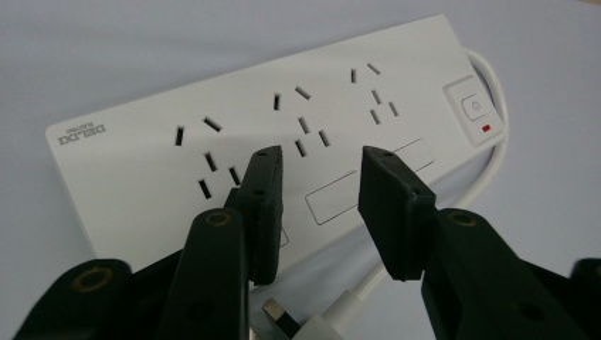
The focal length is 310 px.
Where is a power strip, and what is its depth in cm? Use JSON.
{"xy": [383, 89], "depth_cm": 15.7}
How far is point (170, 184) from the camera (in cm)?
11.5
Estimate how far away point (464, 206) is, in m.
0.176
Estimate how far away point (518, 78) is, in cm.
23.0
